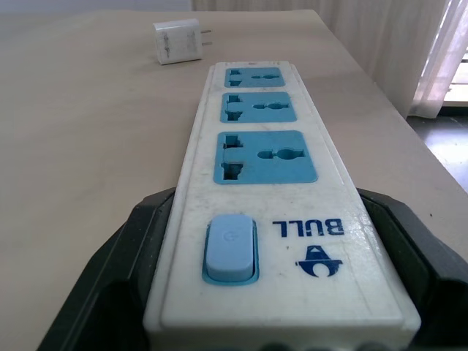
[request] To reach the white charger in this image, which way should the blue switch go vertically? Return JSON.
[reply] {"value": "up"}
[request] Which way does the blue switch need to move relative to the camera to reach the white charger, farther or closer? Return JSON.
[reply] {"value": "farther"}
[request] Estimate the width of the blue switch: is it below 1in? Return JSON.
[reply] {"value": true}
